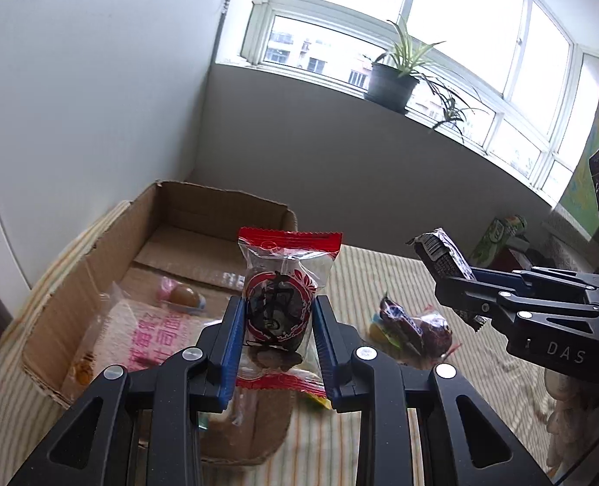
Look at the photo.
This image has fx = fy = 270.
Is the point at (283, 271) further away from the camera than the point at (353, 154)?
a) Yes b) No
b)

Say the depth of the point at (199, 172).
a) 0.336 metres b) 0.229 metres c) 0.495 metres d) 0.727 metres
d)

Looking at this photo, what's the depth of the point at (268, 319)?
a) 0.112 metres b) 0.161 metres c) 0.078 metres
a)

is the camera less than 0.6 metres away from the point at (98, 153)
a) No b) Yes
b)

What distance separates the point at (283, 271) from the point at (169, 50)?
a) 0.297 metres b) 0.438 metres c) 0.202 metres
b)

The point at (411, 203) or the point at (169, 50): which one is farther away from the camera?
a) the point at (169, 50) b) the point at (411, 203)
b)

